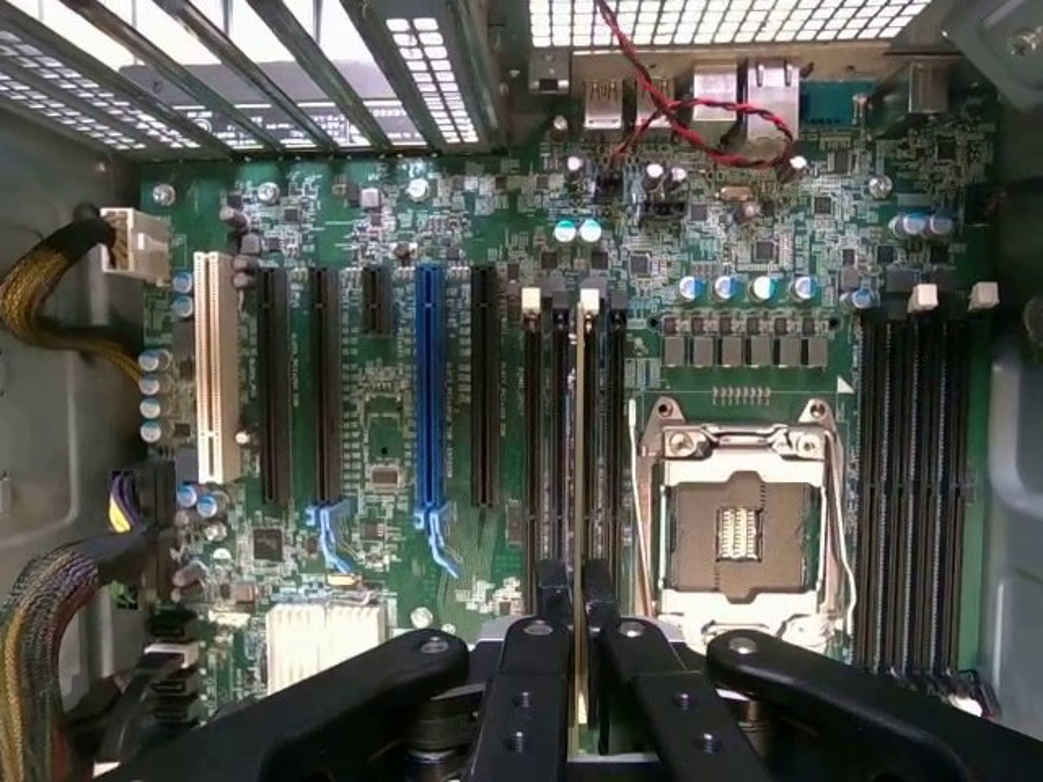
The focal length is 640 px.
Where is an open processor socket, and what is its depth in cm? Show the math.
Position in the image: (742, 528)
Edge pixels: (642, 524), (841, 524)
Span in the image = 841 - 642 = 199 px
Real span ≈ 7.4 cm
Depth = focal length · real span / span in the image = 640 · 7.4 / 199 = 23.8 cm
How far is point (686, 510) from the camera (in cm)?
23.9
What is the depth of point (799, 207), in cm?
23.4
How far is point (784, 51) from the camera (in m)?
0.199
